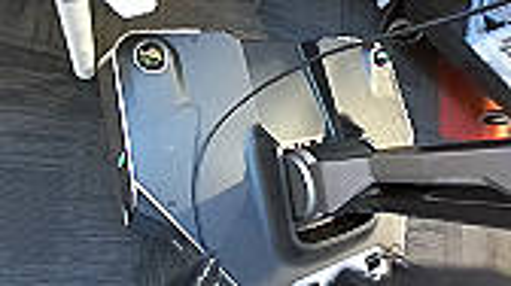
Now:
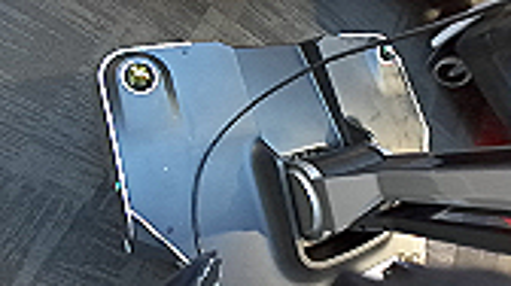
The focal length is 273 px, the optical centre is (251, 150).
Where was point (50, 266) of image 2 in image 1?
out of view
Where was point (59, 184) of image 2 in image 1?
[84, 259]
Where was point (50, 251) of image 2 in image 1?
out of view
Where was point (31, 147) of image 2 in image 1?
[41, 238]
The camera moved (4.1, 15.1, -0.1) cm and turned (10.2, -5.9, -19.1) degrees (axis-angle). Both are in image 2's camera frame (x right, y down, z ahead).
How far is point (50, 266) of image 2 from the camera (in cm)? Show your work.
In image 1: out of view, so can't triangulate
Depth by eye ~ 59.6 cm
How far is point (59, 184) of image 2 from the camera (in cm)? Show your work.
In image 1: (84, 259)
Lens distortion: small
Corrected for the turn = (84, 259) rotated by (-10.2, 5.9, 19.1) degrees = (76, 251)
Disparity in y = 251 - 184 = 67 px
Pixels from centre = 251 - 150 = 101 px
Depth = (focal length * move down - pixels from centre * move ahead) / disparity = (273 * 15.1 - 101 * (-0.1)) / 67 = (4122.3 - (-10.1)) / 67 = 4132.4 / 67 = 61.7 cm
